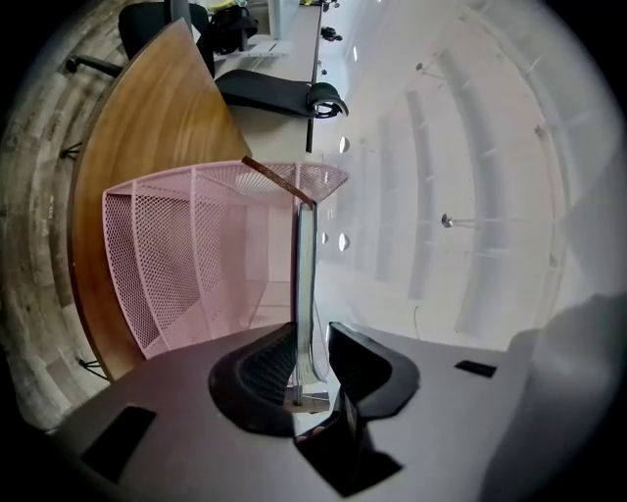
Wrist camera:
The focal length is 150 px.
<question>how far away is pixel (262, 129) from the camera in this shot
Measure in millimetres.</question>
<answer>Depth: 582 mm.</answer>
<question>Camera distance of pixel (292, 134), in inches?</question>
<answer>Somewhere near 24.2 in.</answer>
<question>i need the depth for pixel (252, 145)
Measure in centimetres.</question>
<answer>Depth: 58.9 cm.</answer>
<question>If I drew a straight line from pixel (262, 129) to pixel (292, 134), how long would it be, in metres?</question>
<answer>About 0.152 m, straight-line.</answer>
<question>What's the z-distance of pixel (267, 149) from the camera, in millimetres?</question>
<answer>Pixel (267, 149) sits about 608 mm away.</answer>
